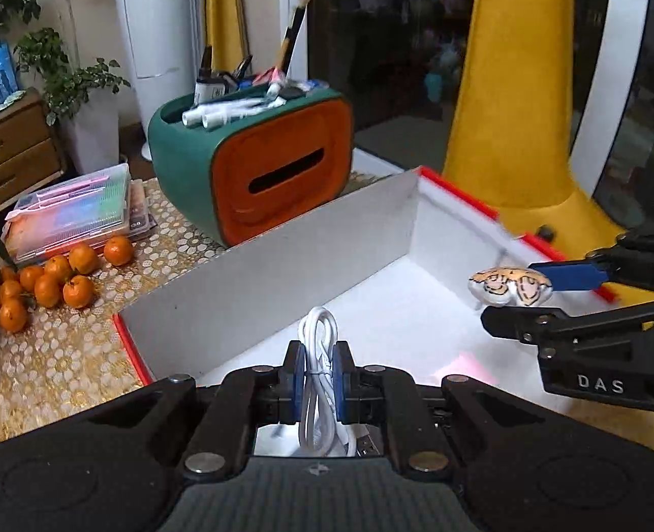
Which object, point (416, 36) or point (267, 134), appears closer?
point (267, 134)

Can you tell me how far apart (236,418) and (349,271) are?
276mm

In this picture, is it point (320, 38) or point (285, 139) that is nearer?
point (285, 139)

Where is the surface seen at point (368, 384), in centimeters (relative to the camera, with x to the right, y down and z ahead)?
(1.2, 3.3, 10.3)

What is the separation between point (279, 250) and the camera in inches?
10.76

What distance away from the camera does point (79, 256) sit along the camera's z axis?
1.182ft

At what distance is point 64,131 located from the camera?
1.153 meters

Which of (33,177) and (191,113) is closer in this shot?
(191,113)

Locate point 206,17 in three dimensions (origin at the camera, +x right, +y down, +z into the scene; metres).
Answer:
(-0.426, -0.886, 1.102)

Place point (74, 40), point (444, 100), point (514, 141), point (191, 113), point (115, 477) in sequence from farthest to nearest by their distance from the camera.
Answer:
point (444, 100) → point (74, 40) → point (514, 141) → point (191, 113) → point (115, 477)

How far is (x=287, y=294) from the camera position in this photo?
0.308 meters

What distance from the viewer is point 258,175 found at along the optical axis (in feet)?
1.124

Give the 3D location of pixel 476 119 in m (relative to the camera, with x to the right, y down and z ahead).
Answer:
(0.192, -0.186, 0.437)

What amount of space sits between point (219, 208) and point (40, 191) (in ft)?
1.017

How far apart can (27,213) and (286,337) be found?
0.376 meters

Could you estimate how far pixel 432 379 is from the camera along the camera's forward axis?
0.296 meters

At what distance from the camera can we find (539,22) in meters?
0.319

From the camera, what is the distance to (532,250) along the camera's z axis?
264 millimetres

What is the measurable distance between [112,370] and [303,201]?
0.260 meters

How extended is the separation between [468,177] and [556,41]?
0.731 feet

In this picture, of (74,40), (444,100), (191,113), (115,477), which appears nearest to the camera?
(115,477)

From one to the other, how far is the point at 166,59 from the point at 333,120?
48.47 inches

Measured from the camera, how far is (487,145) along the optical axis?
441 mm
